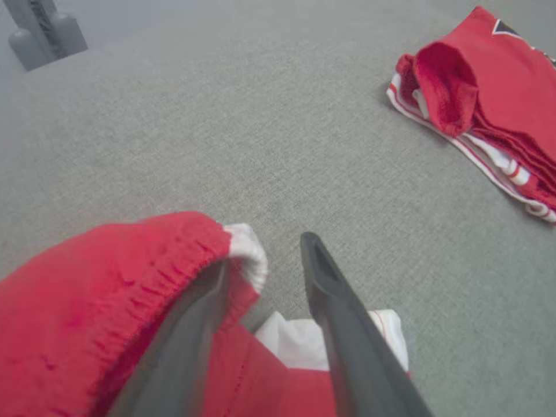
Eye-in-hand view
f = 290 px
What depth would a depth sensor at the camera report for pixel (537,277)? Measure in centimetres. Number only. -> 18.4
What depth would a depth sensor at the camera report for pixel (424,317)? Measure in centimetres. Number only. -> 15.4
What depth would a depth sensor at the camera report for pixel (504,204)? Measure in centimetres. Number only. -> 20.2
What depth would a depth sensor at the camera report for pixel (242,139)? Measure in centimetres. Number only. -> 18.7
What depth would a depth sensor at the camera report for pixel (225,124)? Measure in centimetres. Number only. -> 19.3
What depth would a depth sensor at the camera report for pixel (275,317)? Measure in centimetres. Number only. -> 13.0
